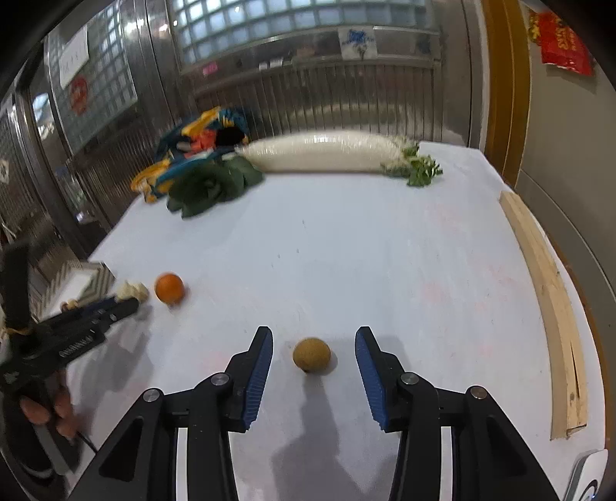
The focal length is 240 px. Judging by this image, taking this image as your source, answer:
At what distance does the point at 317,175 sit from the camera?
361mm

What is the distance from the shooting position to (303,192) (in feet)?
1.083

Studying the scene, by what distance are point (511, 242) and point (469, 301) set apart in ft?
0.395

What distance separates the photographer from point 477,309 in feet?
0.533

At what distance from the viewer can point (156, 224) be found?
1.204ft

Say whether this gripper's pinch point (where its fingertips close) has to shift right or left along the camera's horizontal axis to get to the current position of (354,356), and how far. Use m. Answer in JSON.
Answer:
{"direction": "right", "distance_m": 0.030}

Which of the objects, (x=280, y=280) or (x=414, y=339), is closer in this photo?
(x=414, y=339)

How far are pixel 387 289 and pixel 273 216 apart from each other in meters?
0.177

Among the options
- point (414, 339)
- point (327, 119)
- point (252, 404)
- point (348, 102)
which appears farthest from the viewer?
point (327, 119)

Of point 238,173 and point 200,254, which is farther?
point 238,173

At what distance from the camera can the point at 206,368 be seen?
0.169 metres

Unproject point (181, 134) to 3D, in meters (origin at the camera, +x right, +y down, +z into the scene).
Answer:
(-0.330, -0.356, 0.465)

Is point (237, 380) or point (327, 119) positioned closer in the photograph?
point (237, 380)

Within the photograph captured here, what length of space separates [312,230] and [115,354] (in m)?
0.270

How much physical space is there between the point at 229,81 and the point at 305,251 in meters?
0.521

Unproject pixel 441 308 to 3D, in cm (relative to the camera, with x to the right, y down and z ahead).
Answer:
(10.7, 2.8, 17.2)

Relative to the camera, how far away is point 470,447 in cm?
4.3

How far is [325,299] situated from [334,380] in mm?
71

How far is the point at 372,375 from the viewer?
8.6 centimetres

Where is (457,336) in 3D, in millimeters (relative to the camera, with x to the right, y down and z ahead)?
(112, 48, 152)

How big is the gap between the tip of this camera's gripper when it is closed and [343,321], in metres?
0.058

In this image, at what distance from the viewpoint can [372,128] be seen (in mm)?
478

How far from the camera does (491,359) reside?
13.2 cm

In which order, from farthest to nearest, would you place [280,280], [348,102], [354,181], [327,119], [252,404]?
[327,119] → [348,102] → [354,181] → [280,280] → [252,404]

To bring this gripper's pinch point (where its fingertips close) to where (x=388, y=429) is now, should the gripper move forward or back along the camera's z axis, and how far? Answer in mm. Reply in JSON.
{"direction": "back", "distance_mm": 67}

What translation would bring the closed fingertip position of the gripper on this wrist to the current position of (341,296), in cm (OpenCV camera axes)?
(2.5, -1.7, 6.9)

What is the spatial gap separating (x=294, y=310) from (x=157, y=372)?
0.141m
